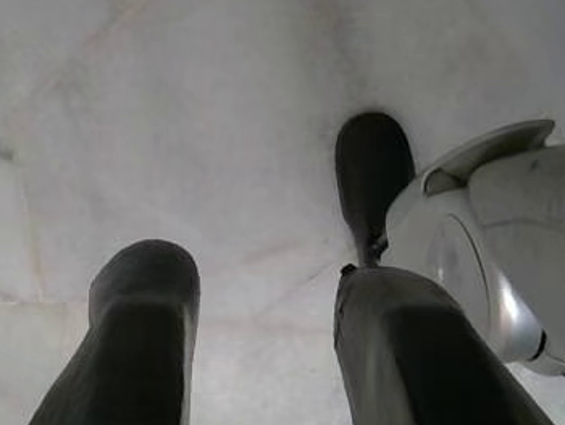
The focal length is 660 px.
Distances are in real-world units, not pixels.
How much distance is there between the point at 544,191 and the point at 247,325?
474 mm

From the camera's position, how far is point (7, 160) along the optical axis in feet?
2.050

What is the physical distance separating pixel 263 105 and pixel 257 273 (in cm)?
16.2

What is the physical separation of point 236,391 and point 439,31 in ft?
1.314

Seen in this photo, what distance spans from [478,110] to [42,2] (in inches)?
16.62

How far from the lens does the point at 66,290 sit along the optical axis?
2.103 ft

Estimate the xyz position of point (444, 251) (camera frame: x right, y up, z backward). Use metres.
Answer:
(0.069, -0.017, -0.295)

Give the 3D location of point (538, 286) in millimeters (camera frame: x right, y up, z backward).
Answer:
(79, -23, -216)

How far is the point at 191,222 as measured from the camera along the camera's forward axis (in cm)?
63.1

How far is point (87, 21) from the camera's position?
60.2 centimetres

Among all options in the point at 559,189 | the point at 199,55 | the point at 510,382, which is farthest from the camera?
the point at 199,55

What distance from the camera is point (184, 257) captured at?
0.328 ft

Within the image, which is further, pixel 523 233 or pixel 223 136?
pixel 223 136

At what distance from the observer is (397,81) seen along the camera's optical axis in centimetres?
63.4

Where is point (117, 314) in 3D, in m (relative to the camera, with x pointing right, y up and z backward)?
(-0.020, -0.012, -0.077)

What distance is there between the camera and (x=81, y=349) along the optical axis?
0.074 metres

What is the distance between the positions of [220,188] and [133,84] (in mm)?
128

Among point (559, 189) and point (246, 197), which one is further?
point (246, 197)

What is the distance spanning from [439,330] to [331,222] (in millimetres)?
565

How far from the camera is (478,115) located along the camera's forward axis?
63.7 cm

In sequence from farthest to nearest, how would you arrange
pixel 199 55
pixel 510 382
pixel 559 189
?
1. pixel 199 55
2. pixel 559 189
3. pixel 510 382

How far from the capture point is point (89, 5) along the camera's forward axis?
600 mm
